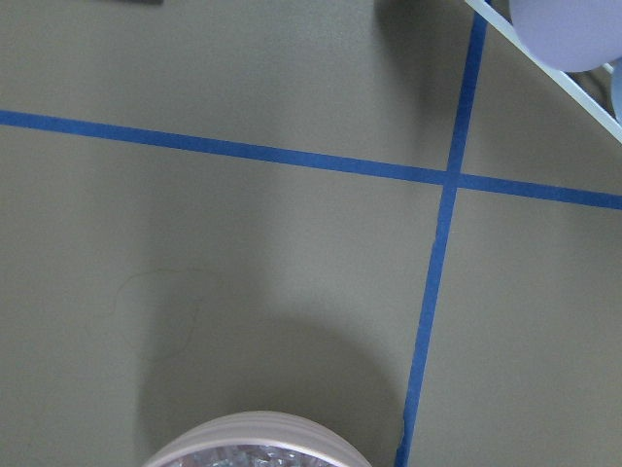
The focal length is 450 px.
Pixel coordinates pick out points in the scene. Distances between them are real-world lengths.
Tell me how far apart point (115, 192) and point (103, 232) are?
3.0cm

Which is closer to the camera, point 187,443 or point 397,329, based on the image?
point 187,443

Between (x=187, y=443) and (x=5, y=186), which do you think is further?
(x=5, y=186)

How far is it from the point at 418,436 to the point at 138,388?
21.3 centimetres

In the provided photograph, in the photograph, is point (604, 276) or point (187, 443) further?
point (604, 276)

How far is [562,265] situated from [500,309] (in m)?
0.054

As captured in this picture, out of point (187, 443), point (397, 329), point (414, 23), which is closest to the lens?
point (187, 443)

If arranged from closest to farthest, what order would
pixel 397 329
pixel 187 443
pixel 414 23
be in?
1. pixel 187 443
2. pixel 414 23
3. pixel 397 329

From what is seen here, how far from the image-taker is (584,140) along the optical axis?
31.1cm

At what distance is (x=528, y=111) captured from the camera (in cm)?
30.9

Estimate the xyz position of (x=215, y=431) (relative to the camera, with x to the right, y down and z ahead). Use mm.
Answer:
(-55, 114, 257)

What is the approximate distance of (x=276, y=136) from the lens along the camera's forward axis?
0.313 meters

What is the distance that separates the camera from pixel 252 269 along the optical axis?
0.324 m

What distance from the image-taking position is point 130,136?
0.313 m

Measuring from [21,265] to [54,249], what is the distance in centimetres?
2.8

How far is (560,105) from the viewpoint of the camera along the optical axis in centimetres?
30.8

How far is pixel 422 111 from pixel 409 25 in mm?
57

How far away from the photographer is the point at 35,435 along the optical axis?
0.341 metres

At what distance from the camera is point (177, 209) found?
0.319 m

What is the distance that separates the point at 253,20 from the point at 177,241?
6.34 inches

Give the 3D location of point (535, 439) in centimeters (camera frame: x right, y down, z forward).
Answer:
(16.8, 15.6, 33.8)

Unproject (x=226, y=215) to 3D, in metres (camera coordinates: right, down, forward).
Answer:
(-0.061, -0.012, 0.320)

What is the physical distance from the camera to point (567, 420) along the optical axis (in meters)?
0.336
